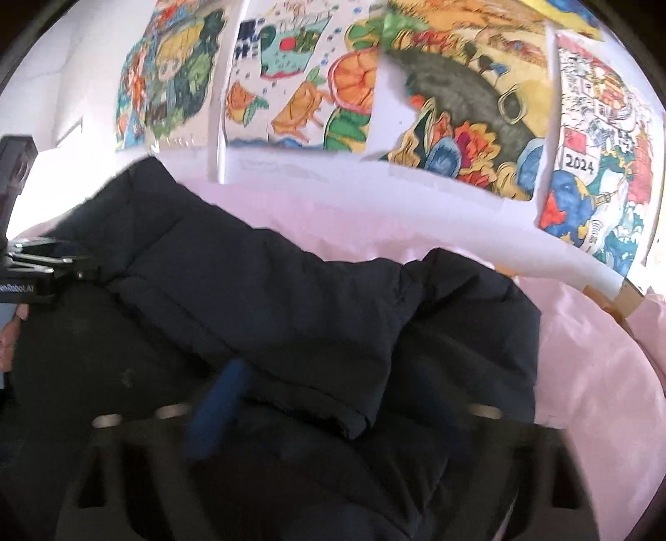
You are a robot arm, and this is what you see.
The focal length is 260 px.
pixel column 360, row 205 distance from viewpoint - 37.6cm
depth to pixel column 410, row 182 - 33.4cm
depth to pixel column 318, row 381 - 9.6cm
